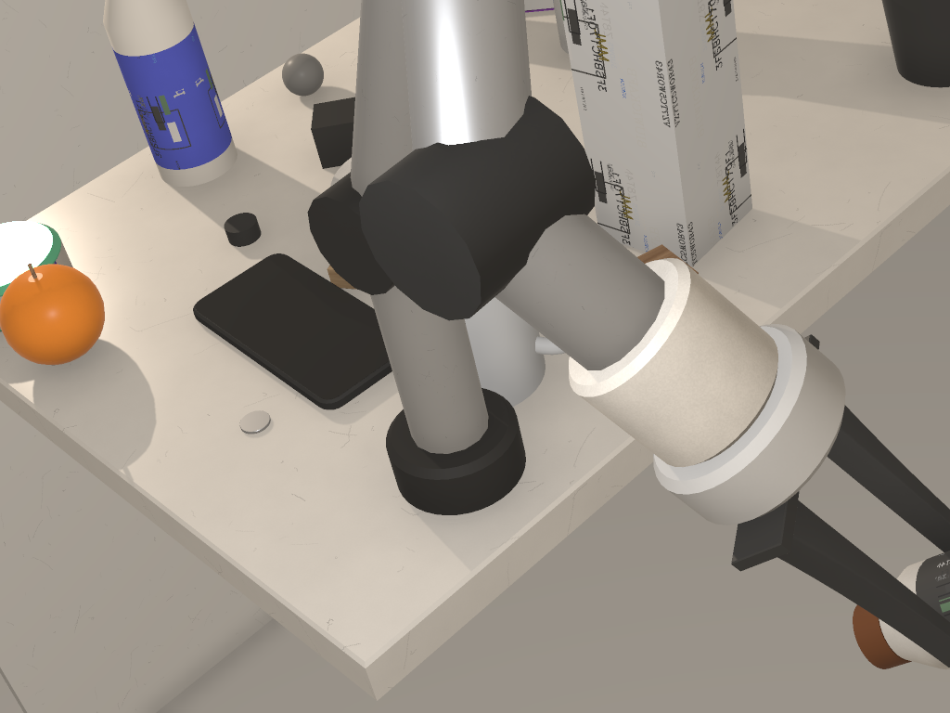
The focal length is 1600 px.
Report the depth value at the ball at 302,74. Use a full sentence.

Along the camera's viewing axis, the ball at 302,74 is 120.9cm out.

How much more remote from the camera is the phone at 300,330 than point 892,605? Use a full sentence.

The difference in camera distance, the phone at 300,330 minus point 892,605, is 38.8cm.

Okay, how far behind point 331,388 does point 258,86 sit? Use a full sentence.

The front-to-back separation from point 331,388 back to point 258,86 is 31.0cm.

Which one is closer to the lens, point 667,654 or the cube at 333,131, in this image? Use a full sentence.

Comparing how far point 667,654 and the cube at 333,131 are from the camera, the nearer is the cube at 333,131.

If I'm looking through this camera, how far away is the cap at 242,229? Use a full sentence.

The range from the camera to the cap at 242,229 is 108.6cm.

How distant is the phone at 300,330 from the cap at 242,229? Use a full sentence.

The phone at 300,330 lies at a distance from the cap at 242,229 of about 12.4cm.

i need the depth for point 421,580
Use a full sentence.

The depth of point 421,580 is 82.9cm.

